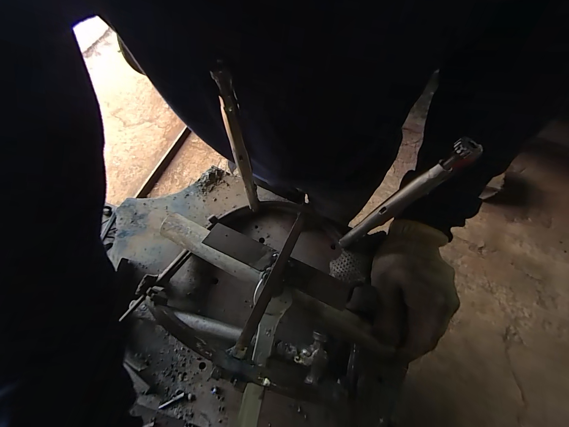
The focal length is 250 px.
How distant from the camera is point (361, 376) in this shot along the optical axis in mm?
269

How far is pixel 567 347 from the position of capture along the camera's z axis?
3.620 ft

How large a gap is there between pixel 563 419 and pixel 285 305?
155.8cm

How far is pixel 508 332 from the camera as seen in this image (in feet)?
3.592

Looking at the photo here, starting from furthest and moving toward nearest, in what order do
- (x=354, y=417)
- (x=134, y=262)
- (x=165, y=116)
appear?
1. (x=165, y=116)
2. (x=134, y=262)
3. (x=354, y=417)

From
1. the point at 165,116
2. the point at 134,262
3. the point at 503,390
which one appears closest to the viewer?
the point at 134,262

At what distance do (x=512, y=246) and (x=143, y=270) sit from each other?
1.564 metres

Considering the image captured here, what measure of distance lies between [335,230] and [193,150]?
1.215m

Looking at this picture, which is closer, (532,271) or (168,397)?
(168,397)

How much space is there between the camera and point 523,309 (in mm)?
1114

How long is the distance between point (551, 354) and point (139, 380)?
5.406 feet

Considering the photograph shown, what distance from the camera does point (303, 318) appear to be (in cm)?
28.0

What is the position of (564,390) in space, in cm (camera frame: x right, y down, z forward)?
(118.2, 74.6, 104.1)

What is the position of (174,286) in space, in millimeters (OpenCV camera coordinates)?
(-140, 93, 313)

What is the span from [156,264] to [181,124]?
4.362 feet

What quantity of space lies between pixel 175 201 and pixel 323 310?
9.61 inches

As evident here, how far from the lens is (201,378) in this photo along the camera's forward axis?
0.936ft

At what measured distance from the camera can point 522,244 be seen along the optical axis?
1200 millimetres

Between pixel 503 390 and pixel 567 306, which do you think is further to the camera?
pixel 567 306

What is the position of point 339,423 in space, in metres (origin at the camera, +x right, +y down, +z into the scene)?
(0.062, 0.235, 0.276)

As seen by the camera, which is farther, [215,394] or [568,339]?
[568,339]

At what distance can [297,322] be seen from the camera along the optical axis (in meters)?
0.285

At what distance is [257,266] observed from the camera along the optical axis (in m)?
0.228
